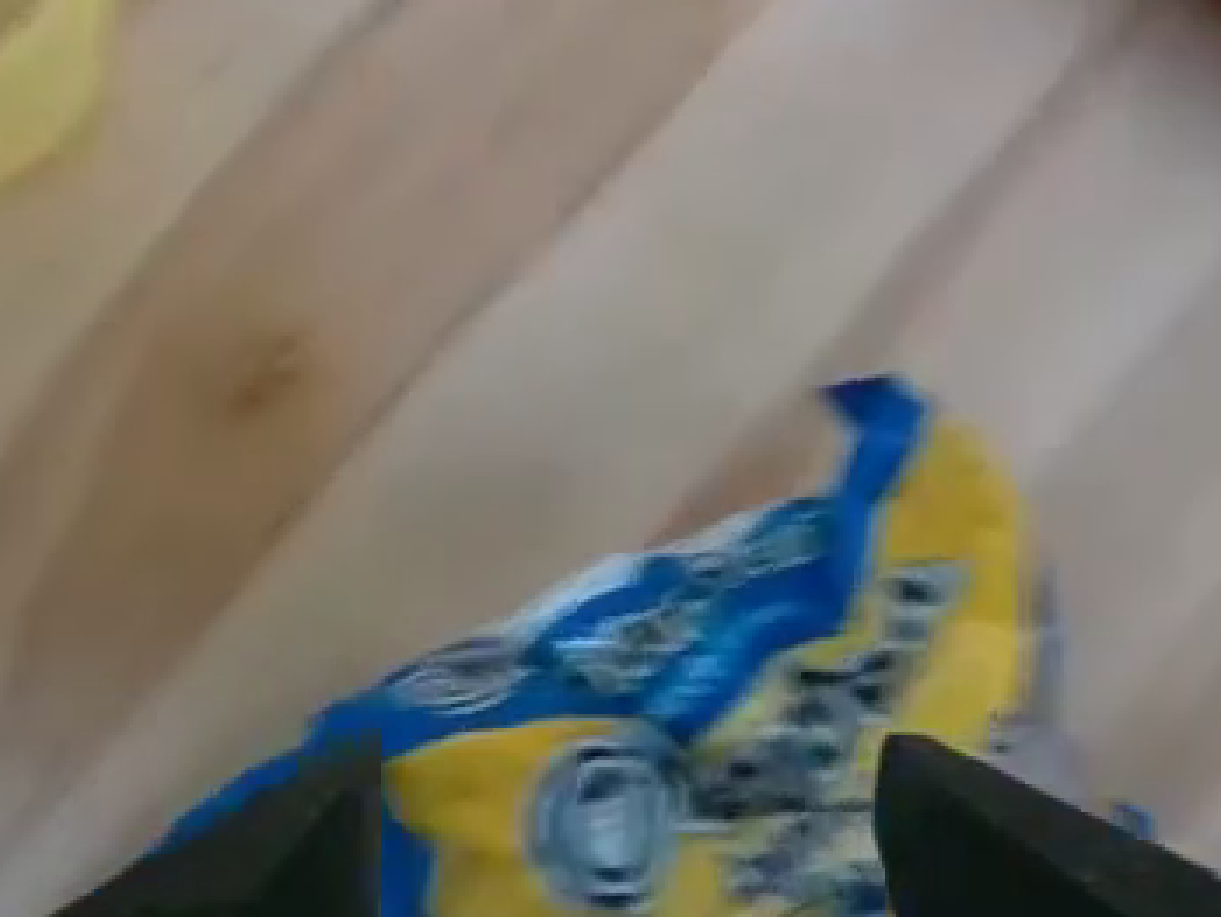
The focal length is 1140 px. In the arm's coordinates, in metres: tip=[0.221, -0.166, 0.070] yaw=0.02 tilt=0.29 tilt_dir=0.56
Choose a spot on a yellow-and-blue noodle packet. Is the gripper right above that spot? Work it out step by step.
Yellow-and-blue noodle packet: pixel (715, 785)
Where the gripper would land: (578, 720)
Gap right in the picture ≈ 0.016 m
Gap up in the picture ≈ -0.008 m
Picture right, in the arm's axes = (cos(yaw), sin(yaw)) = (cos(0.02), sin(0.02)) = (1.000, 0.020)
Picture up, in the arm's axes = (-sin(yaw), cos(yaw)) = (-0.020, 1.000)
Move = gap right × picture right + gap up × picture up = 0.016 × (1.000, 0.020) + (-0.008) × (-0.020, 1.000) = (0.016, -0.008) m
Goal = tip + move = (0.221, -0.166) + (0.016, -0.008) = (0.237, -0.174) m
Distance to move = √(0.016² + (-0.008)²) = 0.018 m
Lined up (within 0.02 m)? 0.018 < 0.02, so yes
